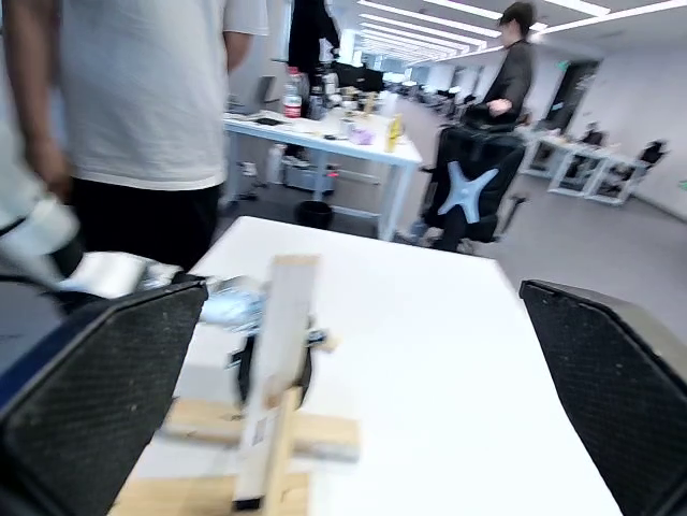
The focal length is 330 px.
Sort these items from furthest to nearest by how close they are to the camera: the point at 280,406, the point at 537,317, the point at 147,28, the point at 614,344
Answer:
the point at 147,28
the point at 280,406
the point at 537,317
the point at 614,344

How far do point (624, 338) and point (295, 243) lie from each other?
0.789m

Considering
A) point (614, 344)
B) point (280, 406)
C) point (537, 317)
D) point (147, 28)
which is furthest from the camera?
point (147, 28)

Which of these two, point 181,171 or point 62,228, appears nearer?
point 62,228

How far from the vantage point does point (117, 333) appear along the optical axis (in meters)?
0.064

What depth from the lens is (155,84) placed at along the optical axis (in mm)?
685

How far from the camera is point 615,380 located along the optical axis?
64mm

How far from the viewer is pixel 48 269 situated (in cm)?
31.4

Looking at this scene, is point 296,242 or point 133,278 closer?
point 133,278

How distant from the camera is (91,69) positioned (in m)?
0.638

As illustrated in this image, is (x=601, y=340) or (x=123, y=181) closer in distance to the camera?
(x=601, y=340)

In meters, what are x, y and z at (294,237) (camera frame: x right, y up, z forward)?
(-0.162, 0.093, 0.843)

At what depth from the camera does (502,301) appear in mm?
749

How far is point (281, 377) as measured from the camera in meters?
0.278

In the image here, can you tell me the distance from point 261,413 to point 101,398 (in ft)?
0.781

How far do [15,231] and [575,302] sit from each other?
0.408m

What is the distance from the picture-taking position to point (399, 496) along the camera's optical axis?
355 millimetres

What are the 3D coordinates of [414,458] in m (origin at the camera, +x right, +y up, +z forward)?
(0.069, -0.223, 0.393)

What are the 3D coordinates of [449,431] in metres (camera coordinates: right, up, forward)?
(0.122, -0.210, 0.433)

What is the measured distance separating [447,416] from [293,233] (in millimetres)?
585

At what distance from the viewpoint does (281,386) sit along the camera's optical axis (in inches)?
11.02

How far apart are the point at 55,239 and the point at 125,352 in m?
0.347

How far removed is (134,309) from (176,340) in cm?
1.7
